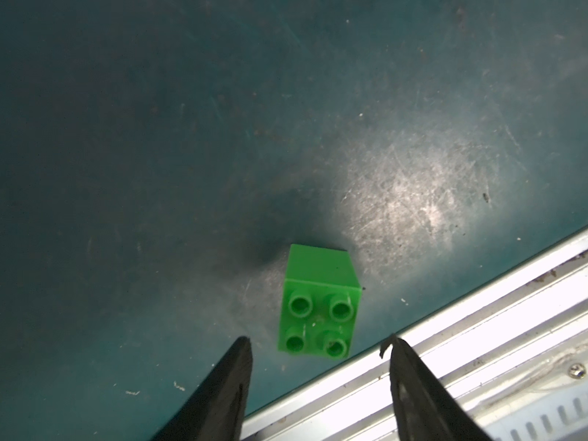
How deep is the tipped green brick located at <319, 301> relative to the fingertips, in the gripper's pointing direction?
0.8 centimeters
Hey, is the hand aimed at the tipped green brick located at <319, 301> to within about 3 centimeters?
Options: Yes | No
Yes
